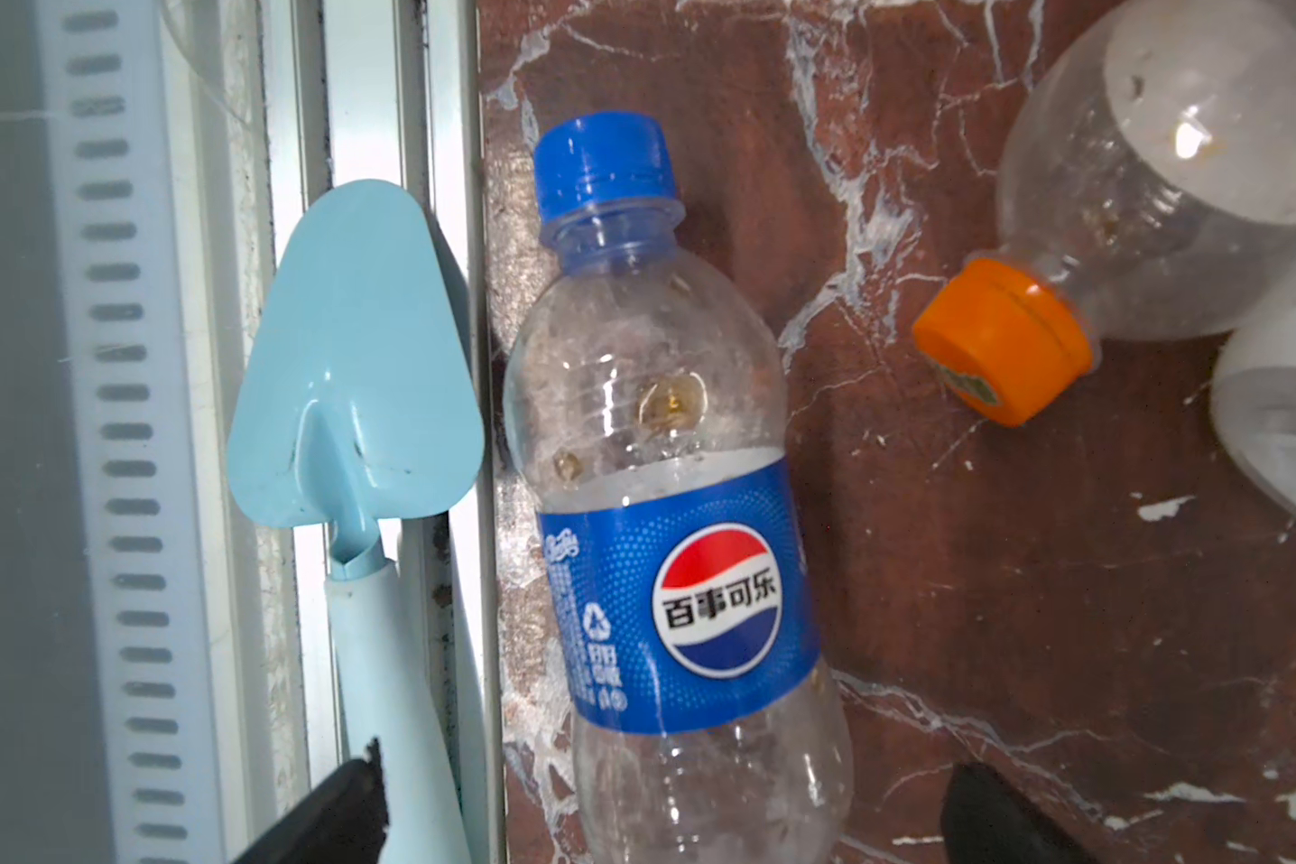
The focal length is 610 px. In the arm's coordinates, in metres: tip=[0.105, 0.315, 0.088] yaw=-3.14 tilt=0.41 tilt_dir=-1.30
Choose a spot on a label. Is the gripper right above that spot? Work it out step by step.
Label: pixel (681, 596)
Spot straight below the gripper: (662, 714)
Offset right in the image ≈ 0.004 m
Offset up in the image ≈ 0.022 m
Image right, in the arm's axes = (cos(yaw), sin(yaw)) = (cos(-3.14), sin(-3.14)) = (-1.000, -0.002)
Image up, in the arm's axes = (-sin(yaw), cos(yaw)) = (0.002, -1.000)
Move = offset right × image right + offset up × image up = 0.004 × (-1.000, -0.002) + 0.022 × (0.002, -1.000) = (-0.004, -0.022) m
Target = tip + move = (0.105, 0.315) + (-0.004, -0.022) = (0.101, 0.293) m
Distance to move = √((-0.004)² + (-0.022)²) = 0.022 m
Lined up (within 0.02 m)? 0.022 ≥ 0.02, so no
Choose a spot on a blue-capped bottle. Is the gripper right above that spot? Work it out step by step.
Blue-capped bottle: pixel (645, 388)
Spot straight below the gripper: (662, 714)
Offset right in the image ≈ -0.004 m
Offset up in the image ≈ 0.058 m
Image right, in the arm's axes = (cos(yaw), sin(yaw)) = (cos(-3.14), sin(-3.14)) = (-1.000, -0.002)
Image up, in the arm's axes = (-sin(yaw), cos(yaw)) = (0.002, -1.000)
Move = offset right × image right + offset up × image up = -0.004 × (-1.000, -0.002) + 0.058 × (0.002, -1.000) = (0.004, -0.058) m
Target = tip + move = (0.105, 0.315) + (0.004, -0.058) = (0.109, 0.257) m
Distance to move = √(0.004² + (-0.058)²) = 0.058 m
Lined up (within 0.02 m)? 0.058 ≥ 0.02, so no
